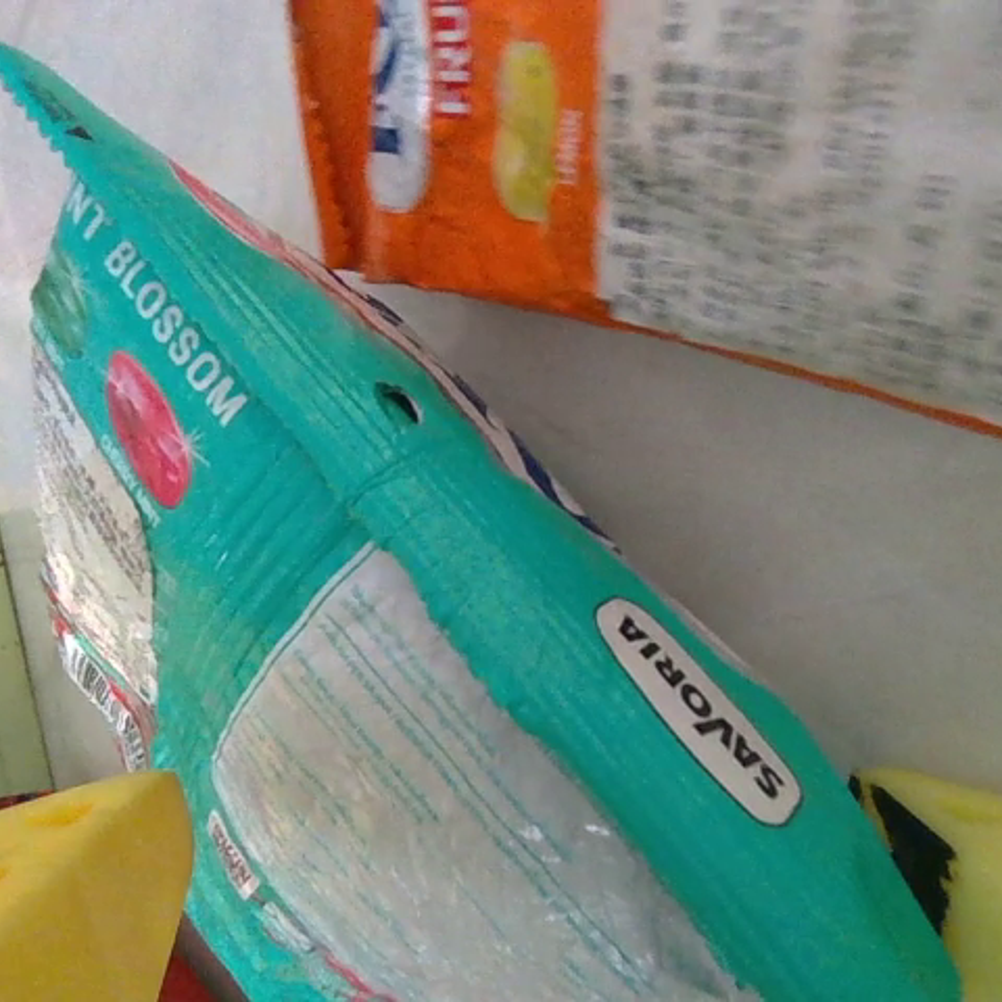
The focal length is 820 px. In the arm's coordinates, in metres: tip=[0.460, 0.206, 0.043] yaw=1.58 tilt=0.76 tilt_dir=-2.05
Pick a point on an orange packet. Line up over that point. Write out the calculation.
Orange packet: pixel (468, 147)
Where the gripper would land: (512, 813)
Gap right in the picture ≈ -0.009 m
Gap up in the picture ≈ 0.075 m
Picture right, in the arm's axes = (cos(yaw), sin(yaw)) = (cos(1.58), sin(1.58)) = (-0.009, 1.000)
Picture up, in the arm's axes = (-sin(yaw), cos(yaw)) = (-1.000, -0.009)
Move = gap right · picture right + gap up · picture up = -0.009 · (-0.009, 1.000) + 0.075 · (-1.000, -0.009) = (-0.075, -0.010) m
Goal = tip + move = (0.460, 0.206) + (-0.075, -0.010) = (0.385, 0.196) m
Distance to move = √((-0.075)² + (-0.010)²) = 0.076 m
Lined up to begin with (within 0.02 m)? 0.076 ≥ 0.02, so no
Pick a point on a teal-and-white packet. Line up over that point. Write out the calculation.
Teal-and-white packet: pixel (468, 710)
Where the gripper would land: (512, 813)
Gap right in the picture ≈ 0.010 m, after correcting for the viewing angle (in raw pixels, the point is left of the landing spot)
Gap up in the picture ≈ 0.020 m
Picture right, in the arm's axes = (cos(yaw), sin(yaw)) = (cos(1.58), sin(1.58)) = (-0.009, 1.000)
Picture up, in the arm's axes = (-sin(yaw), cos(yaw)) = (-1.000, -0.009)
Move = gap right · picture right + gap up · picture up = 0.010 · (-0.009, 1.000) + 0.020 · (-1.000, -0.009) = (-0.020, 0.010) m
Goal = tip + move = (0.460, 0.206) + (-0.020, 0.010) = (0.440, 0.216) m
Distance to move = √((-0.020)² + 0.010²) = 0.022 m
Lined up to begin with (within 0.02 m)? 0.022 ≥ 0.02, so no
